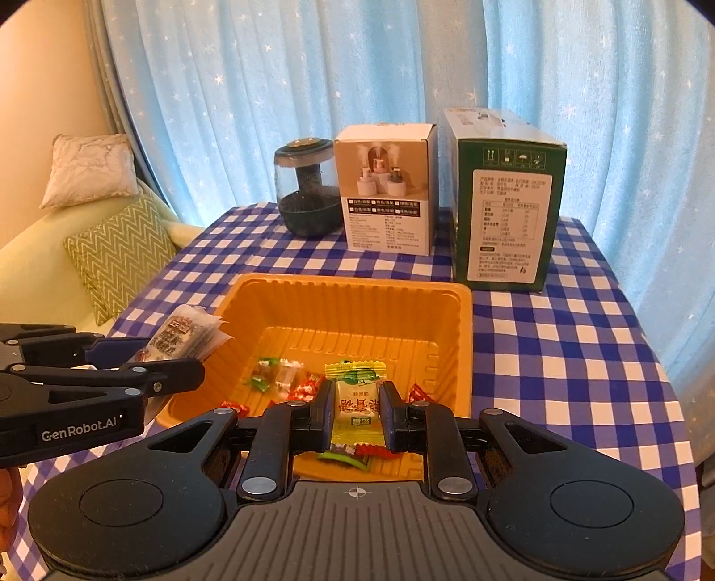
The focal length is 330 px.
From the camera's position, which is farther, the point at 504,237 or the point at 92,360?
the point at 504,237

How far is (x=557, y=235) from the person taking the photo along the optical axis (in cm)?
51.5

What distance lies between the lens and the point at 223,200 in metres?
1.145

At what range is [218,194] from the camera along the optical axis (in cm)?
114.5

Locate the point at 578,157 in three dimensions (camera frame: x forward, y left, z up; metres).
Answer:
(0.488, -0.424, 0.291)

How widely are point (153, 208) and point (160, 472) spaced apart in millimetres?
1394

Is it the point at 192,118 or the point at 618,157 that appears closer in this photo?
the point at 618,157

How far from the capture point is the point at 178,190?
122.9cm

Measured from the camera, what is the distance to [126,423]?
10.1 centimetres

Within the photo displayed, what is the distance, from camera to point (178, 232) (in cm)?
116.4

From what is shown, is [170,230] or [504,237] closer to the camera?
[504,237]

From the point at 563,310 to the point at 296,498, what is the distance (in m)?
0.435

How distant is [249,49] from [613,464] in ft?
3.314

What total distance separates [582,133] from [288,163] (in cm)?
54.2

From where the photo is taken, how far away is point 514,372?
328mm

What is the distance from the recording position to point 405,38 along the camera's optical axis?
557 mm

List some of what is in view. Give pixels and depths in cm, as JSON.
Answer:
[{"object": "orange tray", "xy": [358, 291], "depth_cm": 36.1}, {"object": "yellow-green candy", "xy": [356, 398], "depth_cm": 13.9}]

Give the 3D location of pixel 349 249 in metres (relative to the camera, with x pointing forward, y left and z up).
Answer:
(0.545, 0.012, 0.099)
